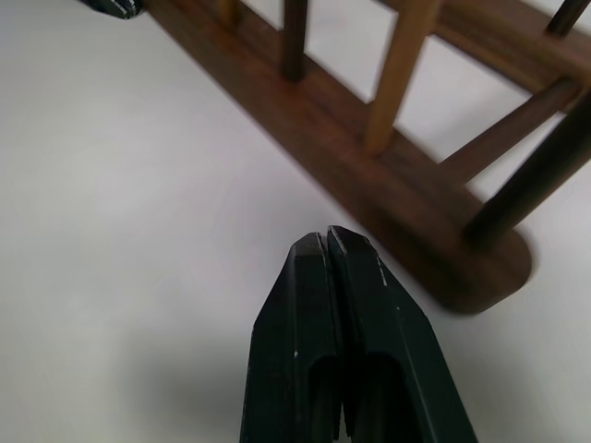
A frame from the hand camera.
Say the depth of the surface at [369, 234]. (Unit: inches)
The surface at [369, 234] sits about 4.8 inches away.
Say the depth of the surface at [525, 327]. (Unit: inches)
The surface at [525, 327] sits about 3.9 inches away.
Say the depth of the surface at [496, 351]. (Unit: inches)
The surface at [496, 351] sits about 3.8 inches away.
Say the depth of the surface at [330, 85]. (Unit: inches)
The surface at [330, 85] sits about 5.5 inches away.
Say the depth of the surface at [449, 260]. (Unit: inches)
The surface at [449, 260] sits about 4.0 inches away.
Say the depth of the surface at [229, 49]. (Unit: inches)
The surface at [229, 49] sits about 6.0 inches away.
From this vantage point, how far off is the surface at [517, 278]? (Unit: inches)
I'd say 3.9 inches.
